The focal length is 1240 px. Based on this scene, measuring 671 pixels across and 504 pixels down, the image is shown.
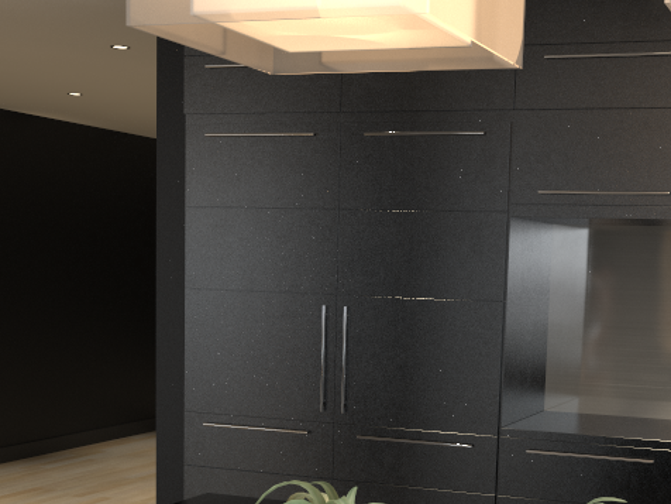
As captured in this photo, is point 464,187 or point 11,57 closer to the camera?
point 464,187

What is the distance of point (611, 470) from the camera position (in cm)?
464

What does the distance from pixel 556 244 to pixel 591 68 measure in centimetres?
97

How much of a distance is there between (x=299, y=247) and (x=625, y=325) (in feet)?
4.71

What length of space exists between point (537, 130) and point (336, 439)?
58.0 inches

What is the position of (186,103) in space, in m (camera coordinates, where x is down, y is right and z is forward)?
(-0.60, -0.62, 5.40)

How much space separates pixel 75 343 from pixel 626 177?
23.1ft

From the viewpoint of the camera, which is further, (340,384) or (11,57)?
(11,57)

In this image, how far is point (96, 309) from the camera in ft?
36.3

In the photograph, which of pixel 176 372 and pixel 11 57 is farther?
pixel 11 57

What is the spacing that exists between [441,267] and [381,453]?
0.80 metres

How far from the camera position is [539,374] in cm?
534

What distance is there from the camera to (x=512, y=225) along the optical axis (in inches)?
192

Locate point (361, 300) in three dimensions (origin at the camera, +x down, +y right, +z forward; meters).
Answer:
(0.19, 0.11, 5.06)

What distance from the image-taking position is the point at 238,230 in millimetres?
5289

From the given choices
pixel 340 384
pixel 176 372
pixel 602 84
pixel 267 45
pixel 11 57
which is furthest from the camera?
pixel 11 57

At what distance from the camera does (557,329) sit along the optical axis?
5434 mm

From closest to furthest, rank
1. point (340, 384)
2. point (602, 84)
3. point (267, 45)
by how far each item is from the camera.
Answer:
point (267, 45), point (602, 84), point (340, 384)

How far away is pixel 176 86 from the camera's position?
5.43 metres

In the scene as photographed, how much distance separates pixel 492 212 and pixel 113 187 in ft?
22.9

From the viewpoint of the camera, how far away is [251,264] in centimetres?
527

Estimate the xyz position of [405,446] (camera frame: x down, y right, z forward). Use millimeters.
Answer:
(781, 280, 4974)

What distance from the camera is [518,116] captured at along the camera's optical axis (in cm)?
482
